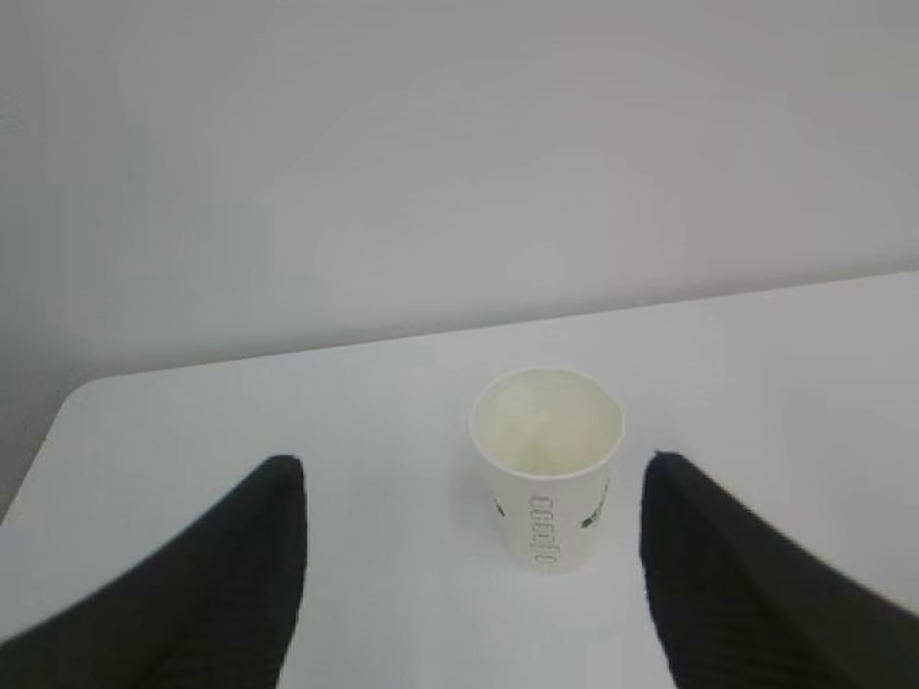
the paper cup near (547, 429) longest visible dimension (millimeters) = 123
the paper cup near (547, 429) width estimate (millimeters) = 75
